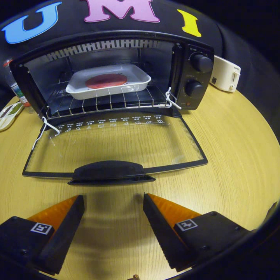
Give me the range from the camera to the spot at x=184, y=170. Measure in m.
Somewhere near 0.180 meters.
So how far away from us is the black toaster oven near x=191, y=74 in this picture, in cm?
Around 18.0 centimeters.
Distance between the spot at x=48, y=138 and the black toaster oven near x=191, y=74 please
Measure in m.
Somewhere around 0.310 meters.
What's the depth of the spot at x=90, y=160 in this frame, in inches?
Somewhere near 7.2 inches.
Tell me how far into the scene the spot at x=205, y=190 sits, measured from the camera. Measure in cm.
15.8 centimeters.
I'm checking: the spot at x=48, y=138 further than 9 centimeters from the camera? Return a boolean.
true
